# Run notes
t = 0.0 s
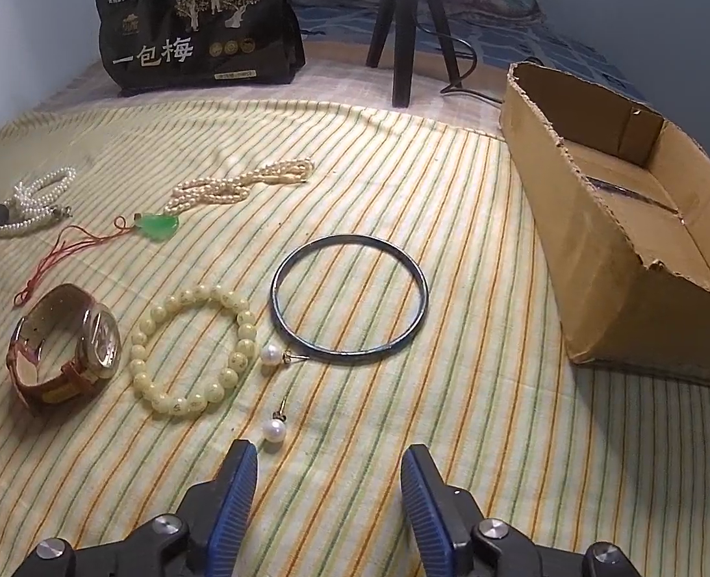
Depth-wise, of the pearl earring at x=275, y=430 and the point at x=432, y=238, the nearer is the pearl earring at x=275, y=430.
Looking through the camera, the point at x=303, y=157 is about twenty-six centimetres away.
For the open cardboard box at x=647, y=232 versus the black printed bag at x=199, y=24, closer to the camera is the open cardboard box.
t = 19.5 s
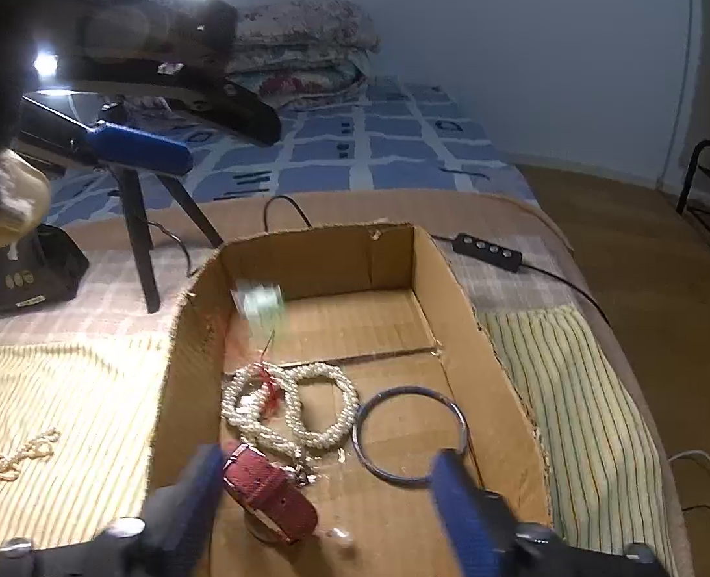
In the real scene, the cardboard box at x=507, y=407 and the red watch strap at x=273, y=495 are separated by twelve centimetres, point to point.
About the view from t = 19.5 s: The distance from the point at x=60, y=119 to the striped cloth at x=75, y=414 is twenty-three centimetres.
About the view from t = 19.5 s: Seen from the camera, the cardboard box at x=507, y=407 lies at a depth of eighteen centimetres.
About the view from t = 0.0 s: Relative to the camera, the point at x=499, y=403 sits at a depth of fourteen centimetres.
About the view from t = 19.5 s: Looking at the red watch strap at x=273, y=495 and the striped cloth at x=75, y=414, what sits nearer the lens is the red watch strap.
